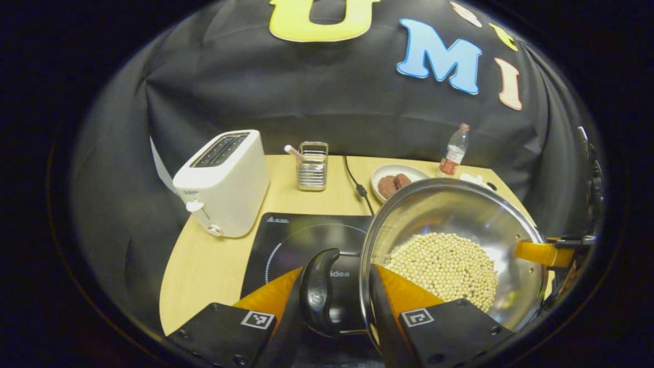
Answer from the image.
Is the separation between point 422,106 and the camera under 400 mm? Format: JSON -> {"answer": false}
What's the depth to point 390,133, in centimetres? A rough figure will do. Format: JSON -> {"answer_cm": 58}
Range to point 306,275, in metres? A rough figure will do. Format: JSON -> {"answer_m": 0.12}
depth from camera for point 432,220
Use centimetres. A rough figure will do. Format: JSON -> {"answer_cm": 22}
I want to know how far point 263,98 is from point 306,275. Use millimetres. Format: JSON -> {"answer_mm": 559}
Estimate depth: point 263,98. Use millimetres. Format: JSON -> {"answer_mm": 477}
